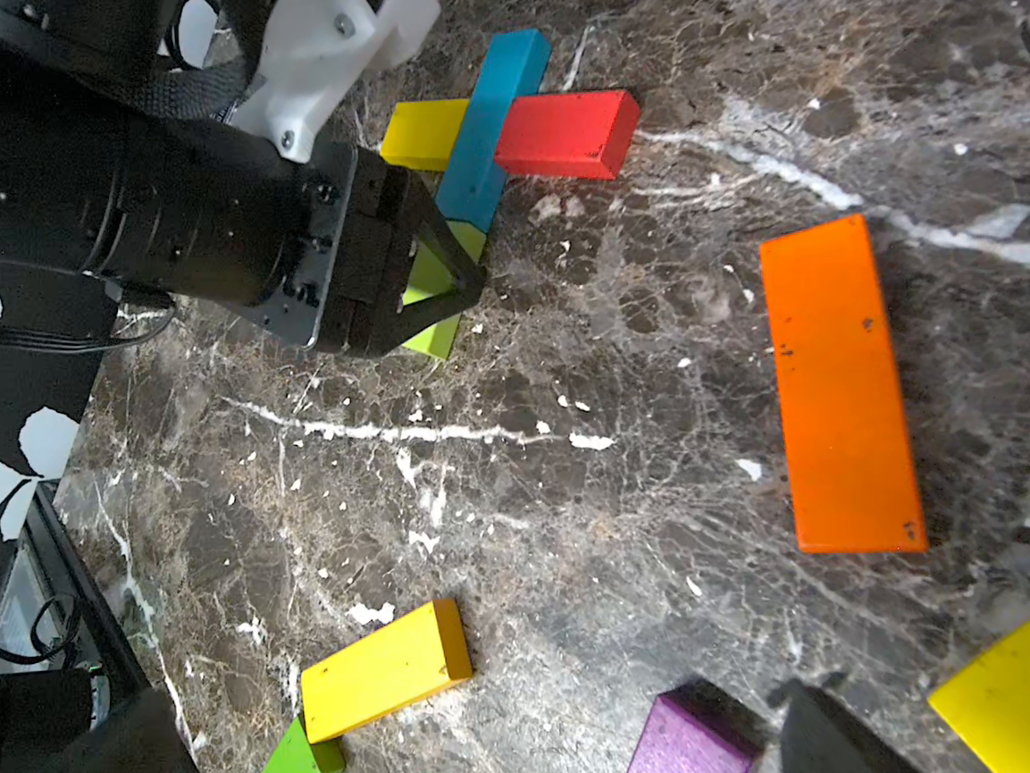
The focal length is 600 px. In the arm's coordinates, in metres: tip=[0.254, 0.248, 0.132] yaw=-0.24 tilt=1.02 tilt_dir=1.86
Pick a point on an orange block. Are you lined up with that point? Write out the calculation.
Orange block: pixel (840, 388)
Spot straight below the gripper: (723, 677)
Offset right in the image ≈ 0.047 m
Offset up in the image ≈ 0.072 m
Image right, in the arm's axes = (cos(yaw), sin(yaw)) = (cos(-0.24), sin(-0.24)) = (0.971, -0.238)
Image up, in the arm's axes = (-sin(yaw), cos(yaw)) = (0.238, 0.971)
Move = offset right × image right + offset up × image up = 0.047 × (0.971, -0.238) + 0.072 × (0.238, 0.971) = (0.063, 0.059) m
New position = tip + move = (0.254, 0.248) + (0.063, 0.059) = (0.317, 0.307) m
Length of the move = √(0.063² + 0.059²) = 0.086 m
Lined up (within 0.02 m)? 0.086 ≥ 0.02, so no
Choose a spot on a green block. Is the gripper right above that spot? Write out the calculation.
Green block: pixel (304, 768)
Spot straight below the gripper: (723, 677)
Offset right in the image ≈ -0.186 m
Offset up in the image ≈ -0.044 m
Image right, in the arm's axes = (cos(yaw), sin(yaw)) = (cos(-0.24), sin(-0.24)) = (0.971, -0.238)
Image up, in the arm's axes = (-sin(yaw), cos(yaw)) = (0.238, 0.971)
Move = offset right × image right + offset up × image up = -0.186 × (0.971, -0.238) + (-0.044) × (0.238, 0.971) = (-0.191, 0.002) m
New position = tip + move = (0.254, 0.248) + (-0.191, 0.002) = (0.063, 0.250) m
Length of the move = √((-0.191)² + 0.002²) = 0.191 m
Lined up (within 0.02 m)? 0.191 ≥ 0.02, so no
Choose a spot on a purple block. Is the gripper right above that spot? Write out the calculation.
Purple block: pixel (690, 763)
Spot straight below the gripper: (723, 677)
Offset right in the image ≈ -0.008 m
Offset up in the image ≈ -0.021 m
Image right, in the arm's axes = (cos(yaw), sin(yaw)) = (cos(-0.24), sin(-0.24)) = (0.971, -0.238)
Image up, in the arm's axes = (-sin(yaw), cos(yaw)) = (0.238, 0.971)
Move = offset right × image right + offset up × image up = -0.008 × (0.971, -0.238) + (-0.021) × (0.238, 0.971) = (-0.013, -0.018) m
New position = tip + move = (0.254, 0.248) + (-0.013, -0.018) = (0.241, 0.230) m
Length of the move = √((-0.013)² + (-0.018)²) = 0.022 m
Lined up (within 0.02 m)? 0.022 ≥ 0.02, so no
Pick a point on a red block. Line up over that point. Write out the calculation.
Red block: pixel (565, 130)
Spot straight below the gripper: (723, 677)
Offset right in the image ≈ -0.031 m
Offset up in the image ≈ 0.195 m
Image right, in the arm's axes = (cos(yaw), sin(yaw)) = (cos(-0.24), sin(-0.24)) = (0.971, -0.238)
Image up, in the arm's axes = (-sin(yaw), cos(yaw)) = (0.238, 0.971)
Move = offset right × image right + offset up × image up = -0.031 × (0.971, -0.238) + 0.195 × (0.238, 0.971) = (0.016, 0.197) m
New position = tip + move = (0.254, 0.248) + (0.016, 0.197) = (0.270, 0.445) m
Length of the move = √(0.016² + 0.197²) = 0.198 m
Lined up to begin with (within 0.02 m)? 0.198 ≥ 0.02, so no
